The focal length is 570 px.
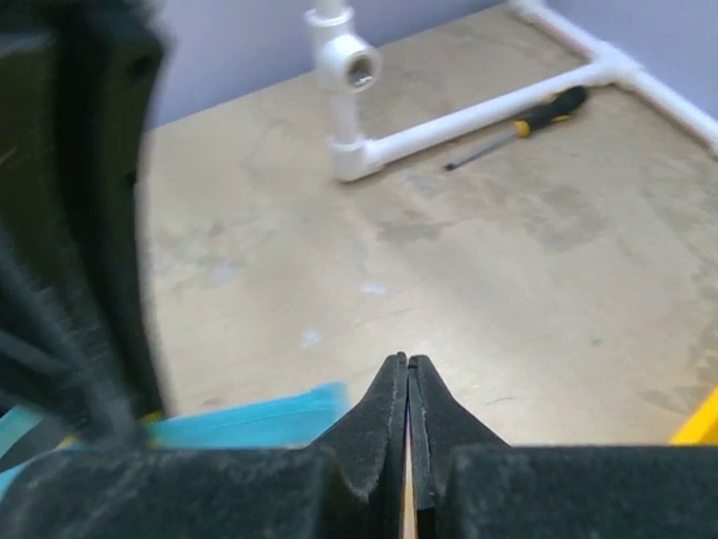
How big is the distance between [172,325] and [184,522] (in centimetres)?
47.6

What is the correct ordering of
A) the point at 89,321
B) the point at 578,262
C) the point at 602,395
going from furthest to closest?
1. the point at 578,262
2. the point at 602,395
3. the point at 89,321

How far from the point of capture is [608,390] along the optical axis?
16.55 inches

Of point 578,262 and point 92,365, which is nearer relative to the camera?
point 92,365

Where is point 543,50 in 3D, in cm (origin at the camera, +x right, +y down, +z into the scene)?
(24.0, -28.4, 71.7)

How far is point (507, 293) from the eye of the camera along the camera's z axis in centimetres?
48.4

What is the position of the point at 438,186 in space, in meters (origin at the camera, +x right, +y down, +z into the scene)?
(0.081, -0.083, 0.569)

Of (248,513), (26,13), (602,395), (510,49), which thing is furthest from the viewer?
(510,49)

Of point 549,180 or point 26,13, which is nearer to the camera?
point 26,13

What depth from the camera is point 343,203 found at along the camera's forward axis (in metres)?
0.562

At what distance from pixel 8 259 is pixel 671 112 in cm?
66.3

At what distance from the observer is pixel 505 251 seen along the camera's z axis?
1.682 feet

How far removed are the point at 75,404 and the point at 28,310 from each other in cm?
3.2

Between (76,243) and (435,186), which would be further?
(435,186)

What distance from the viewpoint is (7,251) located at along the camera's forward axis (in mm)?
135

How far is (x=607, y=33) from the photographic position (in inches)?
28.59

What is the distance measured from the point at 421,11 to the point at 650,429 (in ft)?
2.002

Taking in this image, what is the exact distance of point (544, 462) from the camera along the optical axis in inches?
1.29

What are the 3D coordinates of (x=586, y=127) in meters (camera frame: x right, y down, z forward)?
(0.255, -0.159, 0.616)

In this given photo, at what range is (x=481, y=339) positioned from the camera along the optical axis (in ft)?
1.499

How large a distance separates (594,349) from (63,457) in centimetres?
46.1

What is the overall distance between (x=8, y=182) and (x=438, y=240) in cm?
42.3

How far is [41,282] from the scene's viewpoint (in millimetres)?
143
